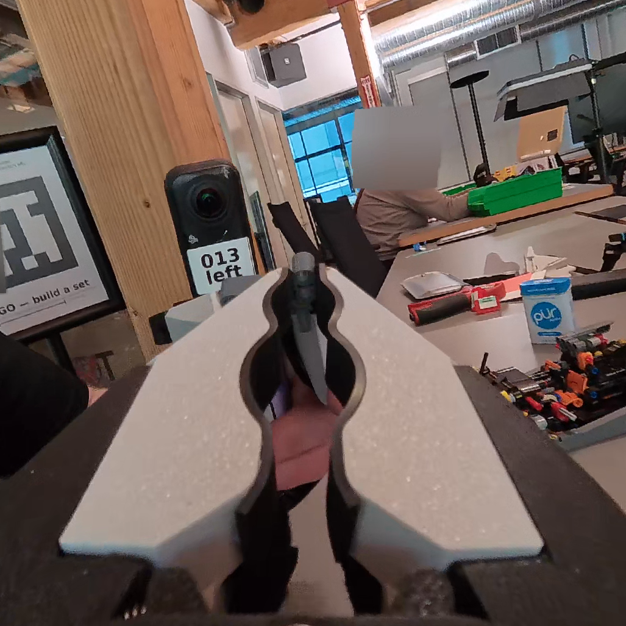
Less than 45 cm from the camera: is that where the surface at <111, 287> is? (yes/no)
No
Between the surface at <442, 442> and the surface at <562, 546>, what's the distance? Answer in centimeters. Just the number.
2.1
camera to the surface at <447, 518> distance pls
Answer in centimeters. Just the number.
6.7
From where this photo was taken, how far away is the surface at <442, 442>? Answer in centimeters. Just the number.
7.9
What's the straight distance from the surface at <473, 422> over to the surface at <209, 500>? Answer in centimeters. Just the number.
4.5
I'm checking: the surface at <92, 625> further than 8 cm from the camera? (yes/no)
No
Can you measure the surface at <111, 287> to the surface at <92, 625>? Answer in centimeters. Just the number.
84.8
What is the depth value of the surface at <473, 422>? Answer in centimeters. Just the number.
8.3
